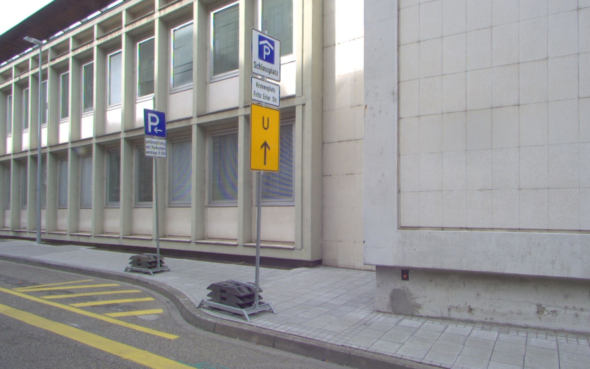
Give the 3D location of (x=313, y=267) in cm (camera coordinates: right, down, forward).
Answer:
(46, 199, 924)

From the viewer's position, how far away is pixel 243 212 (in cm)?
1041

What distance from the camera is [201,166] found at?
11736 millimetres

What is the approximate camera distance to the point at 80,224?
16.2m

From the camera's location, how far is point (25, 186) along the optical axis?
19531mm

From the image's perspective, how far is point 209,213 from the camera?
1163 centimetres

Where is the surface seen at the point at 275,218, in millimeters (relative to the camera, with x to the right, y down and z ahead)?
(-529, 905, 10110)

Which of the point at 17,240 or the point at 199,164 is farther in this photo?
the point at 17,240

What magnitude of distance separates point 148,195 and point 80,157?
428 cm

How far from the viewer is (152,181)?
14716 mm

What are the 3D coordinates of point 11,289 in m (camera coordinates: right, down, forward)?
(-5.66, 2.02, 7.58)

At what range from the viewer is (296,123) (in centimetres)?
948

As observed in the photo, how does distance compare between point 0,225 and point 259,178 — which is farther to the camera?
point 0,225

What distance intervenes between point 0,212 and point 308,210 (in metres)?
19.7

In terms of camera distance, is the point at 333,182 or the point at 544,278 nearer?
the point at 544,278

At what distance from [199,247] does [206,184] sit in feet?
6.24

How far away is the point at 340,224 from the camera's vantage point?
9194mm

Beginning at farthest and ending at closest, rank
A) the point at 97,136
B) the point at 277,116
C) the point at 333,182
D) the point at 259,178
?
the point at 97,136 → the point at 259,178 → the point at 333,182 → the point at 277,116

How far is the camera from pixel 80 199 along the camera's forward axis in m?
16.2

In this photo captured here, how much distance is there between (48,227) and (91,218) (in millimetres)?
3119

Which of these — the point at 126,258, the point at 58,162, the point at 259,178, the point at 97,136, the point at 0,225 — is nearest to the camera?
the point at 259,178

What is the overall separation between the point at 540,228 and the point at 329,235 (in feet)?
17.9

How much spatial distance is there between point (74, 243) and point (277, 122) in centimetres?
1392
